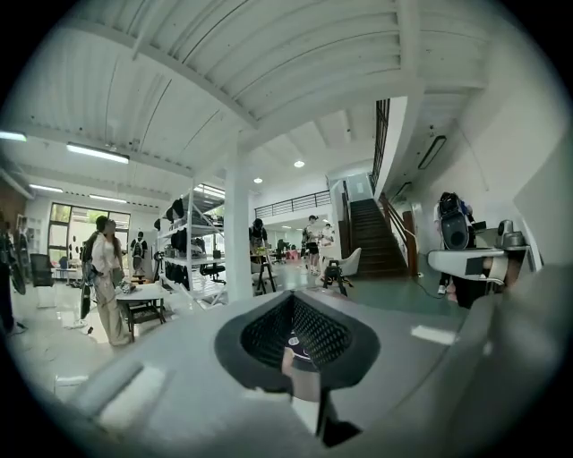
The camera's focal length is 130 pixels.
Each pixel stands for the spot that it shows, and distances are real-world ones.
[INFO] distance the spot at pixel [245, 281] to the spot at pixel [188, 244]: 0.78 m
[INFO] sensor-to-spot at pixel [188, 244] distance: 1.23 m
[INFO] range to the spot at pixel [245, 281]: 1.54 m
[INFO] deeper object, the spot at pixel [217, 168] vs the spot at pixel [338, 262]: the spot at pixel [217, 168]
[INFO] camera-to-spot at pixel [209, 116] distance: 1.34 m
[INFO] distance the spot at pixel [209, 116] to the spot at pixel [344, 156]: 5.73 m
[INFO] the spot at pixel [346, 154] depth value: 5.44 m
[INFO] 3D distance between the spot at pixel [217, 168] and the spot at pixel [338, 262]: 2.47 m
